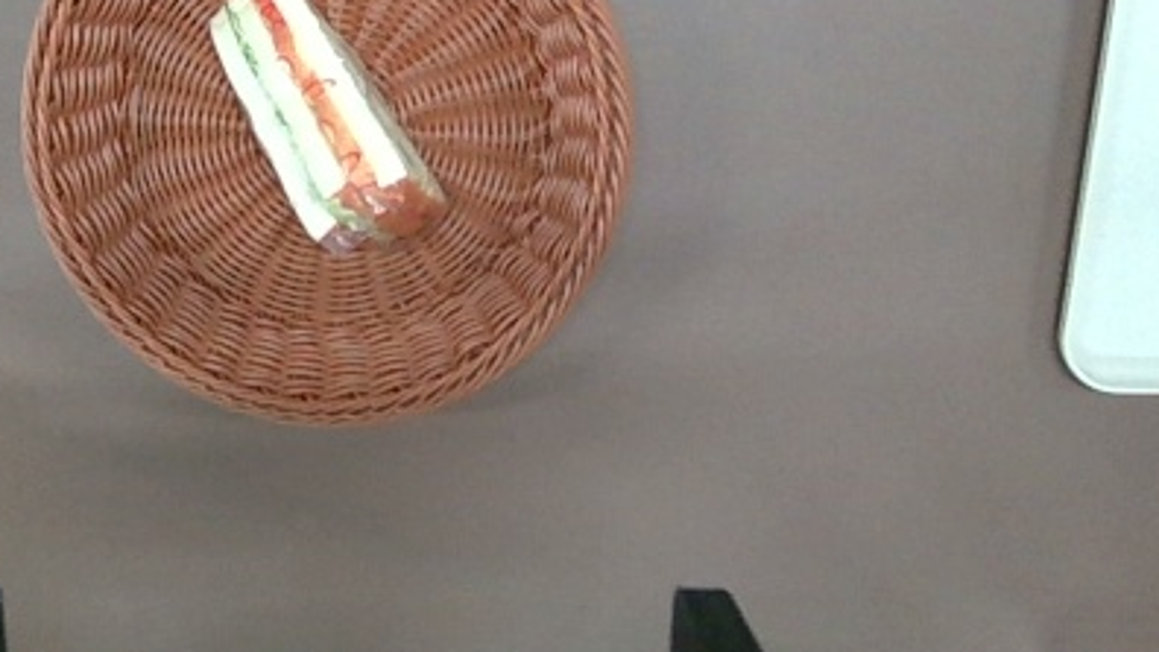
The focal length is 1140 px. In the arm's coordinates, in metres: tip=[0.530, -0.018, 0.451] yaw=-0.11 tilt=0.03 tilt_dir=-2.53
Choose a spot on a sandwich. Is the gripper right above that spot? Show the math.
Sandwich: at (355, 182)
Where the gripper would land: (414, 221)
Error right in the picture ≈ -0.024 m
Error up in the picture ≈ 0.019 m
Picture right, in the arm's axes = (cos(yaw), sin(yaw)) = (cos(-0.11), sin(-0.11)) = (0.994, -0.110)
Picture up, in the arm's axes = (-sin(yaw), cos(yaw)) = (0.110, 0.994)
Move = error right * picture right + error up * picture up = -0.024 * (0.994, -0.110) + 0.019 * (0.110, 0.994) = (-0.022, 0.022) m
New position = tip + move = (0.530, -0.018) + (-0.022, 0.022) = (0.508, 0.004) m
Distance to move = sqrt((-0.022)^2 + 0.022^2) = 0.031 m
Lined up (within 0.02 m)? 0.031 >= 0.02, so no
